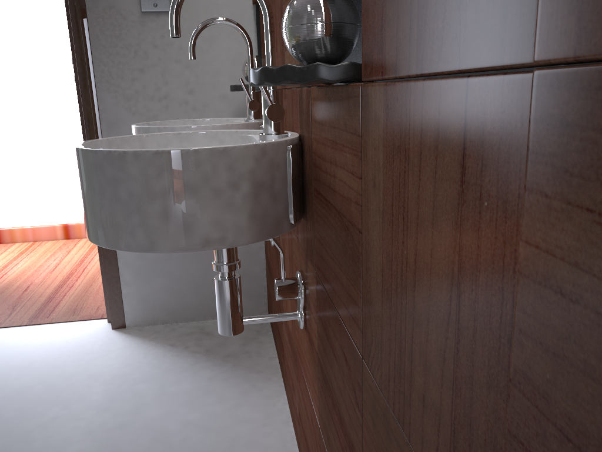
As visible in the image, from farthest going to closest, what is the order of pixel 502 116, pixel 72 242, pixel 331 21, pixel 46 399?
pixel 72 242 > pixel 46 399 > pixel 331 21 > pixel 502 116

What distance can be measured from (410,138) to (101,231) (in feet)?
2.06

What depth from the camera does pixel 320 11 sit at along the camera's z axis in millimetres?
634

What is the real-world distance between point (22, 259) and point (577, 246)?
3512 millimetres

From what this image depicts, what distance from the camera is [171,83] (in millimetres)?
2003

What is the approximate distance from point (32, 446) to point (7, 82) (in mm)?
2670

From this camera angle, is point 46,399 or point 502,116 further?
point 46,399

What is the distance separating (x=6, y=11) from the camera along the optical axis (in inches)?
128

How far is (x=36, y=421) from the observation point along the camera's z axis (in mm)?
1588

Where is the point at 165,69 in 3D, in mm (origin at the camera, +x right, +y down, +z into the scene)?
(-517, -597, 1988)

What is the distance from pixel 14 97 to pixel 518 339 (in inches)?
149

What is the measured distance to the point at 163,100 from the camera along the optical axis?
6.61ft

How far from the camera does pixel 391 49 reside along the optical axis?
445 mm

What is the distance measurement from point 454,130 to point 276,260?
1357mm

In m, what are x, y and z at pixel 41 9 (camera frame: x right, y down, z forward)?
(-1.63, -1.36, 3.27)

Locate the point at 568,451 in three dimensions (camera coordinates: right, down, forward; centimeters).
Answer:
(12, 10, 23)

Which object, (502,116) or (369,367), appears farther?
(369,367)

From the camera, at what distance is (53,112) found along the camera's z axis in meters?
3.43

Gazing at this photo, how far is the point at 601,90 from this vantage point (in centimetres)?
20

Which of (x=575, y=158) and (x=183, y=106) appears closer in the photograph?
(x=575, y=158)

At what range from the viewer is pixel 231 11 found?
77.7 inches

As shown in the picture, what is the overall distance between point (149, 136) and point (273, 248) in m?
0.71

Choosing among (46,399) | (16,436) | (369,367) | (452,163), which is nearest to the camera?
(452,163)
